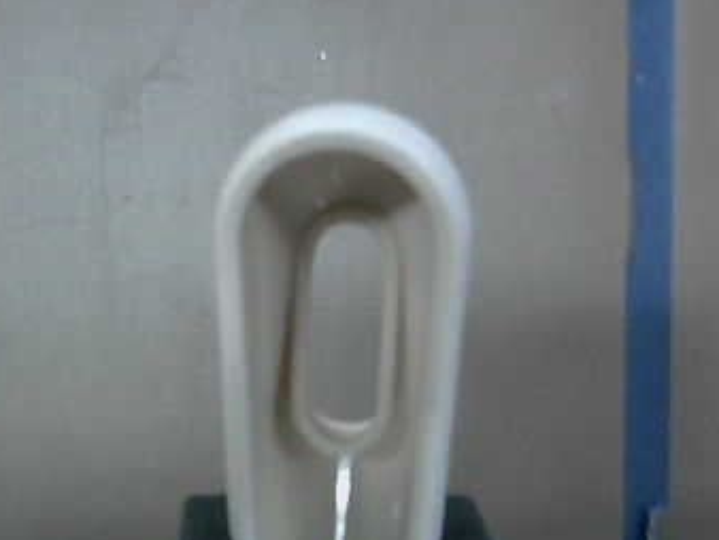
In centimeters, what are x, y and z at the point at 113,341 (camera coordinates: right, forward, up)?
(-6.3, 24.7, -1.8)

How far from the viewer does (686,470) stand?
0.23 meters

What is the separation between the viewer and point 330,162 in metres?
0.13

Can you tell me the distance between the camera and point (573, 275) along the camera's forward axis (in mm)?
237

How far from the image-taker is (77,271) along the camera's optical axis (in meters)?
0.25

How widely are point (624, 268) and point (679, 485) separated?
5.1 cm

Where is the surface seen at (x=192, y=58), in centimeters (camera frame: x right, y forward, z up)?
(-4.2, 24.9, 5.3)

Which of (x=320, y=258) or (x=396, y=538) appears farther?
(x=320, y=258)

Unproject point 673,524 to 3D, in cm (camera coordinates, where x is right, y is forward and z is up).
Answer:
(7.1, 23.1, -5.8)

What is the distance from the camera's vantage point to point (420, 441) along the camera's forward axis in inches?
5.52

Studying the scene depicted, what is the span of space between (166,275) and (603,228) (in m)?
0.11

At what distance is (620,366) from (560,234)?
0.03 meters

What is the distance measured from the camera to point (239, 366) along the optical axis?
13.5 centimetres

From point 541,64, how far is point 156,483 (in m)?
0.14

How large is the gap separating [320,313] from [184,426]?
4.5 cm

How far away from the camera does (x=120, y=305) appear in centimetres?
24.7

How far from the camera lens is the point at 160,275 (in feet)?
0.81

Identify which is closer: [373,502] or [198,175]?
[373,502]

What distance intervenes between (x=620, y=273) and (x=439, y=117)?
0.06 meters

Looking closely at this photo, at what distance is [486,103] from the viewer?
9.50 inches

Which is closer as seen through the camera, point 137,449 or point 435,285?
point 435,285
